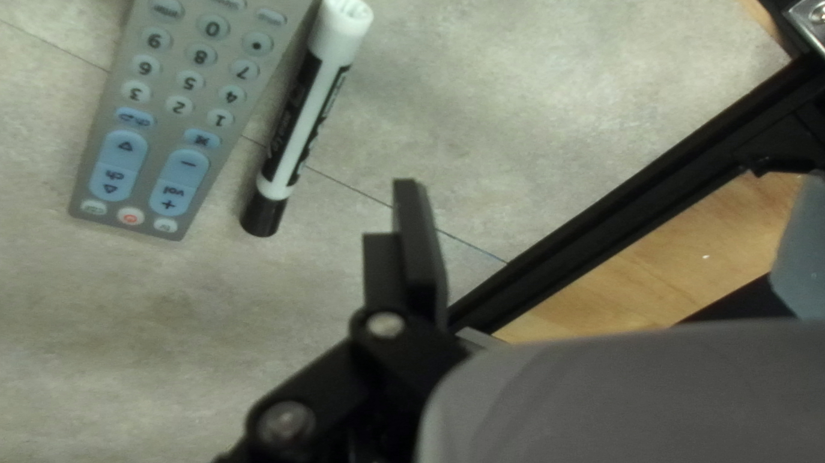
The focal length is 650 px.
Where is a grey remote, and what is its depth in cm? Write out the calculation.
Location: (202, 66)
Endpoints: (116, 50), (262, 97)
Apparent size = √((262 - 116)² + (97 - 50)²) = 153 px
True size ≈ 4.8 cm
Depth = focal length · true size / apparent size = 650 · 4.8 / 153 = 20.4 cm
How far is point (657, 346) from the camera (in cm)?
8.0
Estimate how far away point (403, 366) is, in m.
0.10
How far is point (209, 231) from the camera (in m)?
0.31
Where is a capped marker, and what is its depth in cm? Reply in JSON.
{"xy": [304, 113], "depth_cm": 24.3}
